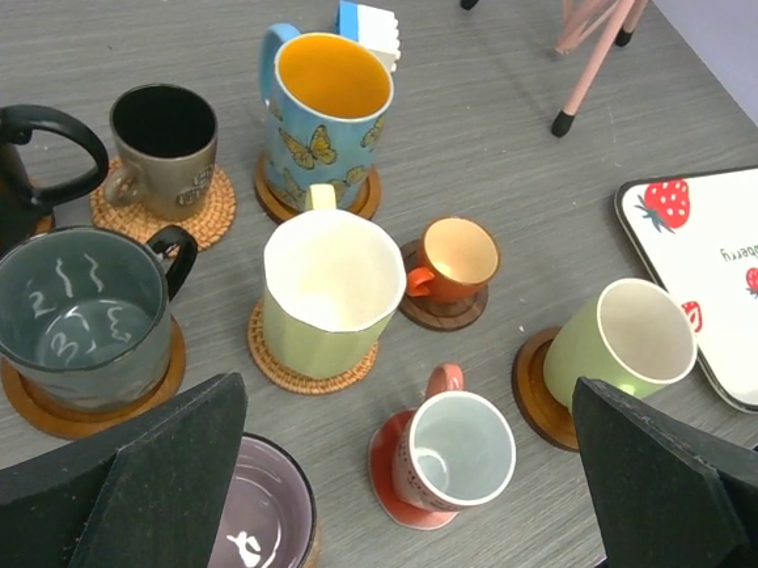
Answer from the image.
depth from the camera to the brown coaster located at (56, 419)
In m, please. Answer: 0.350 metres
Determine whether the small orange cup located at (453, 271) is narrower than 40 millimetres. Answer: no
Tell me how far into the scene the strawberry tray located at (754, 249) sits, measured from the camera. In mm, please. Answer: 641 millimetres
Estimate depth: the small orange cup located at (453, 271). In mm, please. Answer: 428 millimetres
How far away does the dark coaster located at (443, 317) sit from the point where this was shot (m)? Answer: 0.471 metres
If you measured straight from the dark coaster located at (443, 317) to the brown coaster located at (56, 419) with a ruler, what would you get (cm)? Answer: 28.2 centimetres
